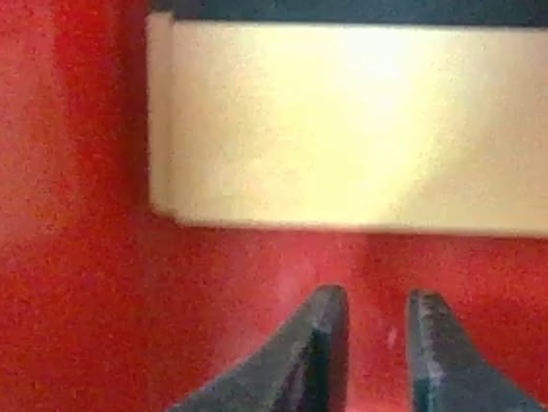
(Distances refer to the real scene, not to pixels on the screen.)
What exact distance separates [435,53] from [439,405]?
75mm

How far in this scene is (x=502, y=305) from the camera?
0.159 metres

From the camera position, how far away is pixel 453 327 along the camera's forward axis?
0.119 meters

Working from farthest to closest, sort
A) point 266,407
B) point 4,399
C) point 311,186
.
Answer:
point 311,186, point 4,399, point 266,407

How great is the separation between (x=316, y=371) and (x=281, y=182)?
0.047 meters

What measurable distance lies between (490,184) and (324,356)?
0.046 m

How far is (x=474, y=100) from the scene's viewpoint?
5.73 inches

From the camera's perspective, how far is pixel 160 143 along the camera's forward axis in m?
0.158

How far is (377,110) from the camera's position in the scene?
149mm

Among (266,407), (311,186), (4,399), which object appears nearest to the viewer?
(266,407)

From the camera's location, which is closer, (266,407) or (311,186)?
(266,407)

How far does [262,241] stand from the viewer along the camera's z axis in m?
0.163

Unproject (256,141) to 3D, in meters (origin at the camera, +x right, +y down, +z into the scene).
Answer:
(-0.002, -0.011, 0.154)

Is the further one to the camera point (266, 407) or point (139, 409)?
point (139, 409)

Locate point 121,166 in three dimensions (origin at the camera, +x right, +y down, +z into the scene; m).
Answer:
(-0.026, -0.007, 0.156)

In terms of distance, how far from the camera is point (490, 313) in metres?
0.160

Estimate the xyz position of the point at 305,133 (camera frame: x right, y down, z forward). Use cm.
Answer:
(0.6, -1.3, 15.2)

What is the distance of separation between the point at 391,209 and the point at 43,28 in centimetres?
6.4

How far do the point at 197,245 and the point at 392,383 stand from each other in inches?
1.83

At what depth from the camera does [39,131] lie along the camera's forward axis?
0.127 meters

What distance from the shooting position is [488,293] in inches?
6.25

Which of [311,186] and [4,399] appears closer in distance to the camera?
[4,399]
